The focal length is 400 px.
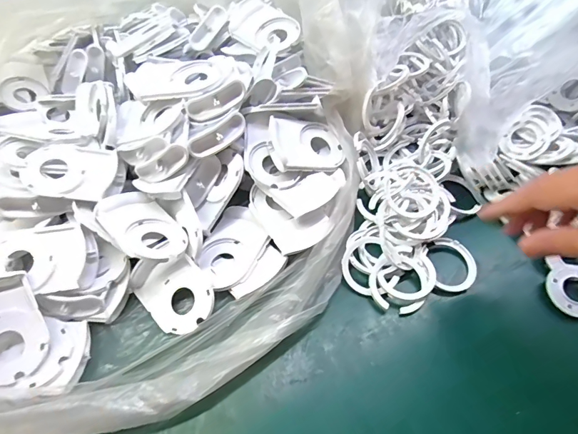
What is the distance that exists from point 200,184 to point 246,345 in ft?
0.517

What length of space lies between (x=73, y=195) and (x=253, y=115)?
0.594 feet

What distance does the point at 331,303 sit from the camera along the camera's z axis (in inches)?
13.94

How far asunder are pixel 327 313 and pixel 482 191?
0.674 feet

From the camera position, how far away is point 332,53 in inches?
15.87

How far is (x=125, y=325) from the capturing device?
0.346 meters

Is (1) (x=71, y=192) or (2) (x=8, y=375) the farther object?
(1) (x=71, y=192)

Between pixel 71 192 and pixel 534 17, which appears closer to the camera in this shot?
pixel 71 192

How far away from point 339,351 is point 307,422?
5.9 cm

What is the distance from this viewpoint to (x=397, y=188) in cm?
38.7

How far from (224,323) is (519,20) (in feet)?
1.577

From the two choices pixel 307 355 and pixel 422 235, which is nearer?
pixel 307 355

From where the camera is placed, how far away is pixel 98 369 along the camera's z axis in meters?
0.329

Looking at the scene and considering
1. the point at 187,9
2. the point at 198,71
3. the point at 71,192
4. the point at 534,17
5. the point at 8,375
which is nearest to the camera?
the point at 8,375

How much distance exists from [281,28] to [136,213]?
0.878ft

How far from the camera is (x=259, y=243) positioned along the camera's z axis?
369mm

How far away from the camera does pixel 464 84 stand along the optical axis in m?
0.415

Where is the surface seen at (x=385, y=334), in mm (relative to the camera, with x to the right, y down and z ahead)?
(81, 98, 332)

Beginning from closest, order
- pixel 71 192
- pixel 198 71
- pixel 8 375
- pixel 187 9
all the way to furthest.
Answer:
pixel 8 375 < pixel 71 192 < pixel 198 71 < pixel 187 9

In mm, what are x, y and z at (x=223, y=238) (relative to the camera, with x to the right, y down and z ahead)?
(-62, 20, 381)

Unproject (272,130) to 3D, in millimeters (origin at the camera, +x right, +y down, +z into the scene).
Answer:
(-16, -82, 376)

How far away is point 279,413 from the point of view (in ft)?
0.989

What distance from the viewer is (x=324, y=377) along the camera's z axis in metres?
0.313
